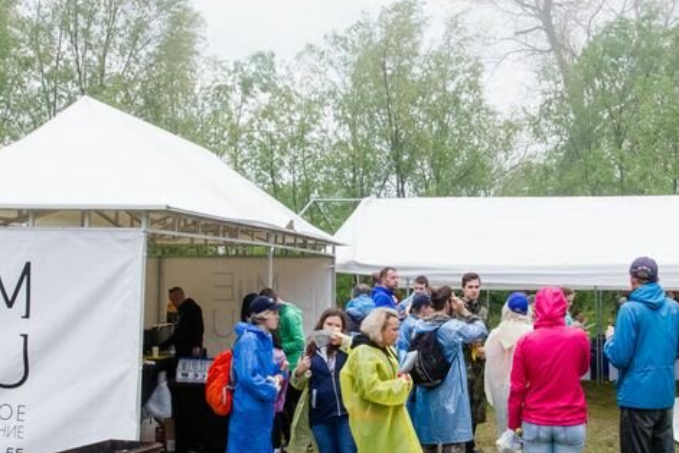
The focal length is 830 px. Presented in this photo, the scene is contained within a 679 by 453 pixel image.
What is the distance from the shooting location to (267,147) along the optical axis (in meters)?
20.3

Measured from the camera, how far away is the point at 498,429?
6.19m

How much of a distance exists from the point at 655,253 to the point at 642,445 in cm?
660

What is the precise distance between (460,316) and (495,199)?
722 cm

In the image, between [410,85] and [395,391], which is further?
[410,85]

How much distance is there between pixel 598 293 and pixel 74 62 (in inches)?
565

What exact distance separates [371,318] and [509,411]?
0.98m

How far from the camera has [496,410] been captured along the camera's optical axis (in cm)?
599

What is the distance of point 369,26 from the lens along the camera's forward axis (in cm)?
2022

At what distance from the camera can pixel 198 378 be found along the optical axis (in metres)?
7.88

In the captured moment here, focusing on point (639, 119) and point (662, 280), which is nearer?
point (662, 280)

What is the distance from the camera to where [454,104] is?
19951mm

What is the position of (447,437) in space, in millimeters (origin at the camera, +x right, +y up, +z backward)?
(765, -1495, -5755)

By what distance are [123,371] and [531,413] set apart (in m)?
2.77

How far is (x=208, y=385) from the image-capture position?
5.65 metres

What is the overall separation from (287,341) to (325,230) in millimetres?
10935

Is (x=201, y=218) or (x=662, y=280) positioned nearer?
(x=201, y=218)

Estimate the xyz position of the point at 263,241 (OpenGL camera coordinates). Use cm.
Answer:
(-77, -16, -855)

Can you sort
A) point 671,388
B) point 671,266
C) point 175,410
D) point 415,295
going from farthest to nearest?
point 671,266
point 175,410
point 415,295
point 671,388

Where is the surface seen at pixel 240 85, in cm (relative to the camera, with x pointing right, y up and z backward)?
(-245, 350, -2101)

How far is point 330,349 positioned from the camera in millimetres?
5885

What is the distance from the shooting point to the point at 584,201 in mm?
12477

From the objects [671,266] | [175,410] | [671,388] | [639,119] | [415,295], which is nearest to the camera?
[671,388]
